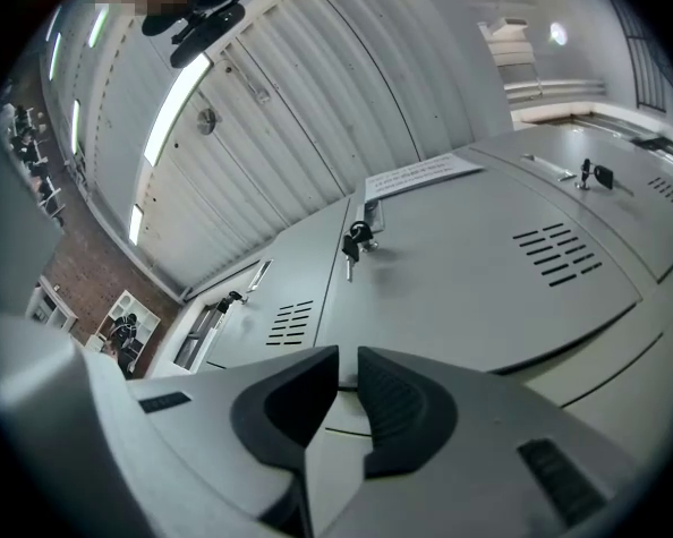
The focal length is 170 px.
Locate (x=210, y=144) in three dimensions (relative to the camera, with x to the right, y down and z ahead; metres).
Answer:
(-1.265, -1.219, 1.245)

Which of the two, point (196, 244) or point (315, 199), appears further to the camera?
point (196, 244)

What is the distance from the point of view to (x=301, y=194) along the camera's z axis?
156.9 centimetres

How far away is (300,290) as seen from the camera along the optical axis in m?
0.26

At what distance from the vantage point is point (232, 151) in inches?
51.11

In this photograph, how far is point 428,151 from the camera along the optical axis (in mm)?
1099

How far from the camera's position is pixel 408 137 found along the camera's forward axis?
1.06 m

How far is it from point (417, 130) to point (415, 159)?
8.99 inches

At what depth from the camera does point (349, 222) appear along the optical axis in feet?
1.08

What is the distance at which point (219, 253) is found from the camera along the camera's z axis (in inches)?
93.64

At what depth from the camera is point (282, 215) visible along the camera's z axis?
5.804 feet

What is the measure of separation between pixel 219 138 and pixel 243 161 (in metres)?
0.34

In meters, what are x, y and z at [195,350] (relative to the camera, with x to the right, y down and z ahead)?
(-2.184, 1.270, 2.102)

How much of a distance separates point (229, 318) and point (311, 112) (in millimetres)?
1493

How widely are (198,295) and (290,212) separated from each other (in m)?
3.01

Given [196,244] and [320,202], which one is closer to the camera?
[320,202]

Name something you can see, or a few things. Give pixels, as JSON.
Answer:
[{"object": "door", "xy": [479, 281]}]

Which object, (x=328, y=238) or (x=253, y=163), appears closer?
(x=328, y=238)
